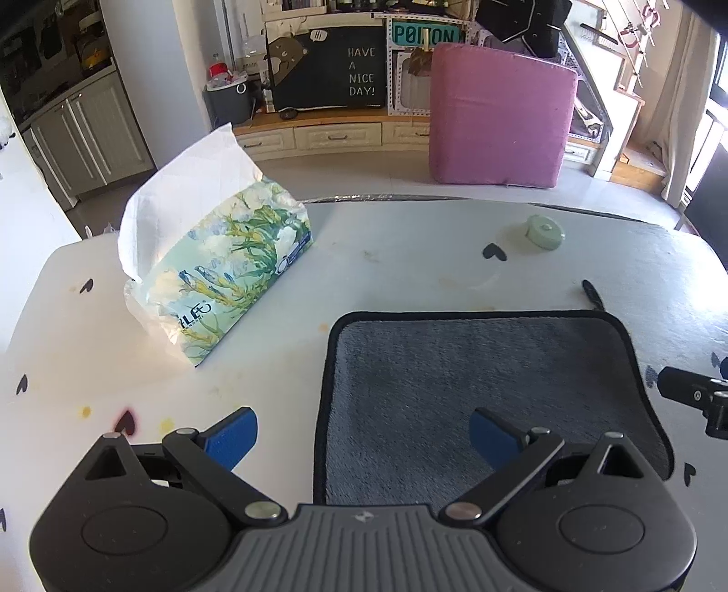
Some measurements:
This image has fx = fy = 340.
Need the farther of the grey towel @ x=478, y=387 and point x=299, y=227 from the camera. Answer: point x=299, y=227
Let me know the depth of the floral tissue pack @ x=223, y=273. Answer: 9.9 inches
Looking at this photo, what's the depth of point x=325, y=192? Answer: 59.4 inches
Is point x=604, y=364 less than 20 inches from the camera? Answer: yes
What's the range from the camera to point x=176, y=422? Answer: 9.7 inches
